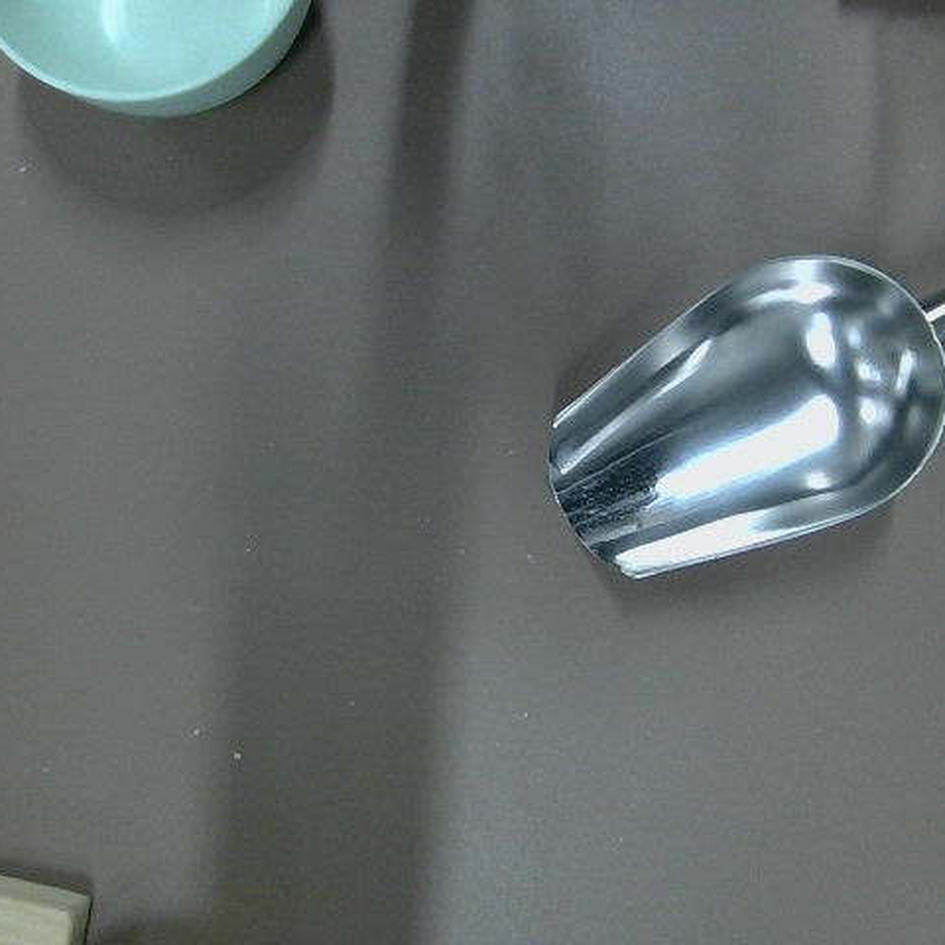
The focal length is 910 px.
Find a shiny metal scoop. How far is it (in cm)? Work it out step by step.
Position in the image: (782, 408)
Edges: (809, 256), (890, 497)
Size in the image = √((890 - 809)² + (497 - 256)²) = 254 px
Real size ≈ 9.2 cm
Depth = focal length × real size / size in the image = 910 × 9.2 / 254 = 33.0 cm
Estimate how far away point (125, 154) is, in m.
0.38
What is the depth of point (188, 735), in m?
0.37
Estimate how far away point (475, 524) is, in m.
0.37
